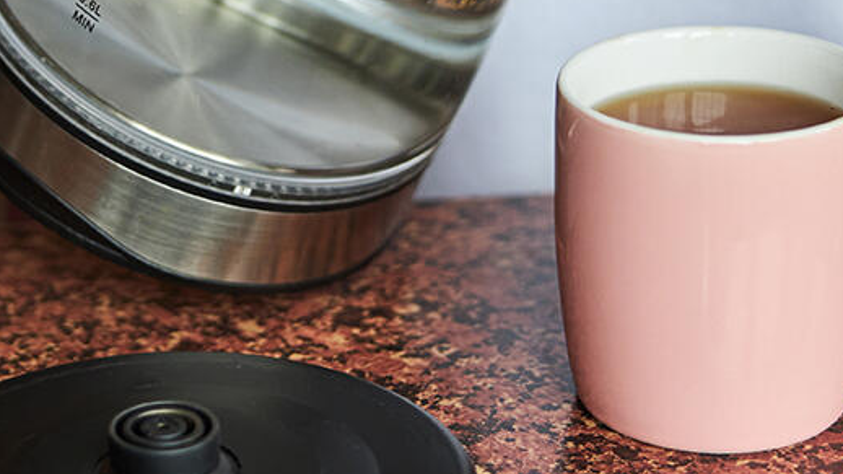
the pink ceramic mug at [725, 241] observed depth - 685 mm.
